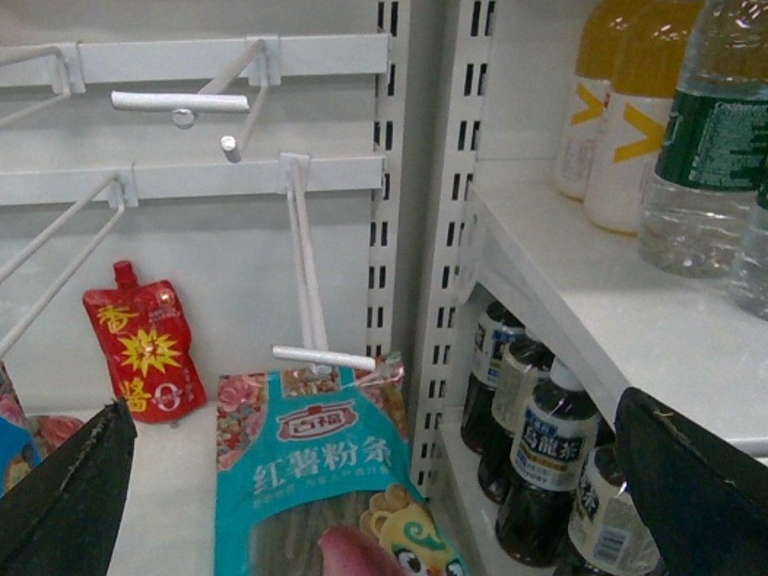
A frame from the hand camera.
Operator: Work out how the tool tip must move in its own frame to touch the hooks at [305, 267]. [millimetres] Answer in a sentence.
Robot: The TCP reaches the hooks at [305, 267] after a tool-frame translation of 14 mm to the left, 87 mm down and 225 mm forward.
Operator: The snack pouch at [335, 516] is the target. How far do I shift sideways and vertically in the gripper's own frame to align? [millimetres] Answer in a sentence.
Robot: Aligning the claw with the snack pouch at [335, 516] in gripper coordinates takes 6 mm to the right and 313 mm down.
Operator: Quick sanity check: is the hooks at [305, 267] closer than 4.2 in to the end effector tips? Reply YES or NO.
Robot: NO
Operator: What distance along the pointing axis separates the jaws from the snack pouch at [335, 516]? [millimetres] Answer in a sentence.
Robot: Only counting the approach direction, the snack pouch at [335, 516] is forward of the fingertip plane by 234 mm.
